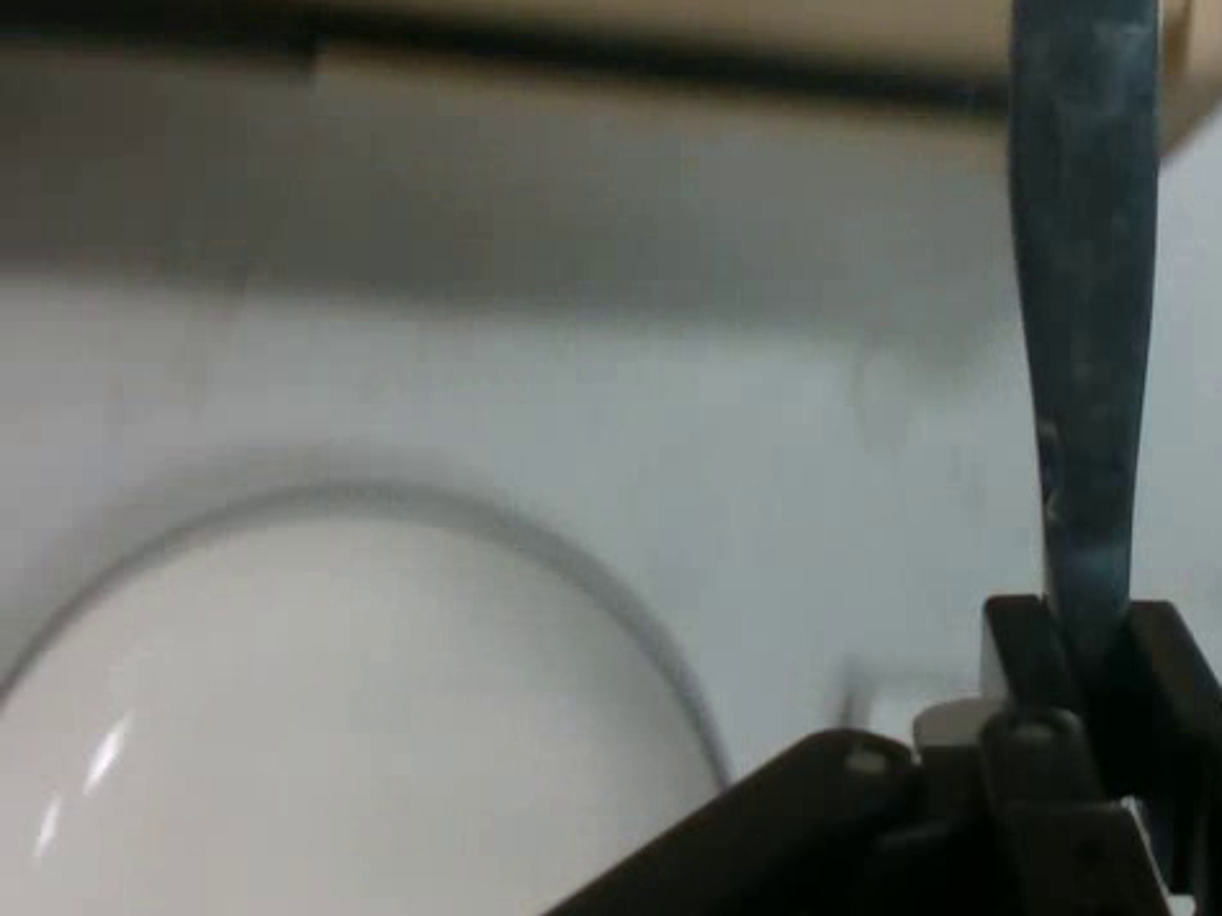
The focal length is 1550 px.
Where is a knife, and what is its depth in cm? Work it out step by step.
Position in the image: (1086, 225)
Edge pixels: (1012, 232), (1156, 232)
Span in the image = 1156 − 1012 = 144 px
Physical span ≈ 1.5 cm
Depth = focal length × physical span ÷ span in the image = 1550 × 1.5 ÷ 144 = 16.1 cm
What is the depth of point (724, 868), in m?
0.117
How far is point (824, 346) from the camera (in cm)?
41.1
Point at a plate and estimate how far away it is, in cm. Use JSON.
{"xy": [310, 791], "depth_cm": 37.1}
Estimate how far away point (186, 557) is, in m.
0.363
